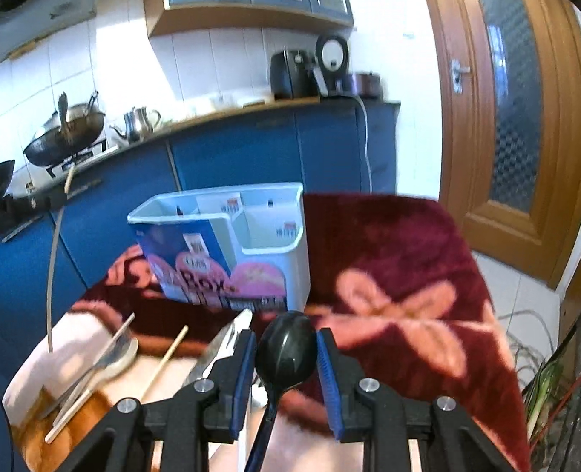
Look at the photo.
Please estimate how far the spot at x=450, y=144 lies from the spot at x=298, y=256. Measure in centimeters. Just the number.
132.7
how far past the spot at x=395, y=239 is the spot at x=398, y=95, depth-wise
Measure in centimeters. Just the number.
91.6
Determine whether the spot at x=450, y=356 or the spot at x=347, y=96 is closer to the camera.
spot at x=450, y=356
